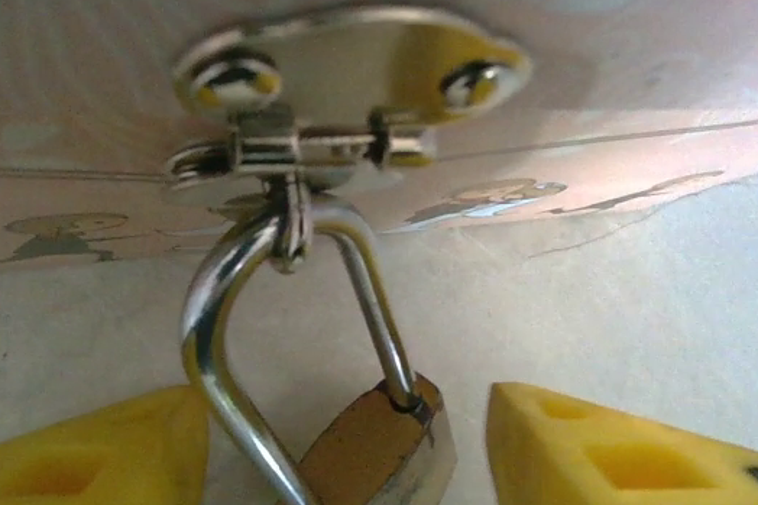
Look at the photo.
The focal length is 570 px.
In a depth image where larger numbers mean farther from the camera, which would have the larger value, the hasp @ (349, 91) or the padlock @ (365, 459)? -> the padlock
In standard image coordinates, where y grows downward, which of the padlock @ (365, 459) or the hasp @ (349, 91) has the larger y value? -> the padlock
